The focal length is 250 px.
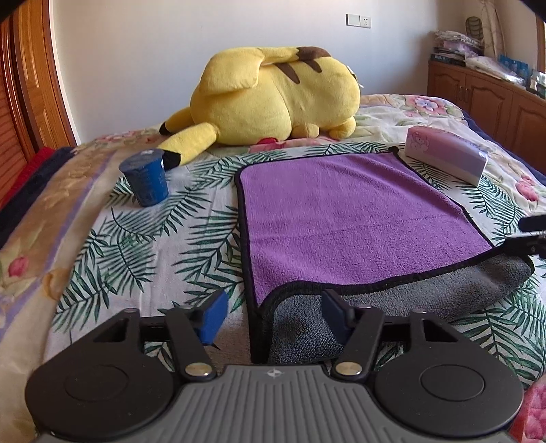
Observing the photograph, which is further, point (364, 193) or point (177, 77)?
point (177, 77)

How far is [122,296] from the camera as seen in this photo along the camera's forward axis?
205 millimetres

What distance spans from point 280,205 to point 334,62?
40.9cm

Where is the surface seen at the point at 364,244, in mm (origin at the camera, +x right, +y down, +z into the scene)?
(85, 8, 234)

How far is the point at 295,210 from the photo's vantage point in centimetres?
28.1

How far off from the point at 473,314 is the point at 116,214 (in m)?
0.43

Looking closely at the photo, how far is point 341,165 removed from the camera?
1.183 feet

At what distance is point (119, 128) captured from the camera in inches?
50.38

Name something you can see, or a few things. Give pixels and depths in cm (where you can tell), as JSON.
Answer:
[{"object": "blue cup", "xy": [147, 181], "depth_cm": 29.6}, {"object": "wooden cabinet", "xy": [495, 102]}, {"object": "yellow plush toy", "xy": [273, 99], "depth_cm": 45.3}, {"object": "purple towel", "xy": [351, 218], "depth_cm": 26.4}, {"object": "purple tissue pack", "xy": [447, 158], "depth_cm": 34.0}]

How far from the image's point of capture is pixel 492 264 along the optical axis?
18.4 centimetres

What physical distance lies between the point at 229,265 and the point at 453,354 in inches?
7.74

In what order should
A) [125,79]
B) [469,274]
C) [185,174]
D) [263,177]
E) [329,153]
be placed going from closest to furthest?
1. [469,274]
2. [263,177]
3. [185,174]
4. [329,153]
5. [125,79]

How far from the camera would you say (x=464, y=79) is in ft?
3.22

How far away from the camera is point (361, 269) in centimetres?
21.1

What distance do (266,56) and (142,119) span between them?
1218 mm

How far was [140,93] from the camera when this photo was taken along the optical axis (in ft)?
3.84

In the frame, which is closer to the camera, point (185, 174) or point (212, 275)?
point (212, 275)

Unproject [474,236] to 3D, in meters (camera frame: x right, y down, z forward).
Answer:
(0.232, 0.001, 0.230)
